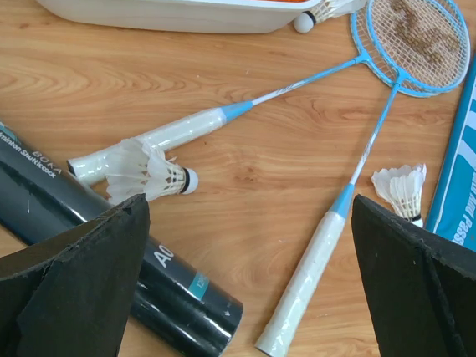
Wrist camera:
[request] Is the gripper's horizontal pixel coordinate smaller or larger than the white shuttlecock at 398,183's, when x is measured from the right edge of the camera image?
[reply] Larger.
[request] To bring the white shuttlecock at 398,183 and the gripper together by moving only the white shuttlecock at 398,183, which way should it go in the camera view: right or left?
[reply] Left.
[request] Would the white racket handle at 279,331 have a bigger row number than the white shuttlecock at 398,183 in an image array where row 0 is the top?
[reply] Yes.
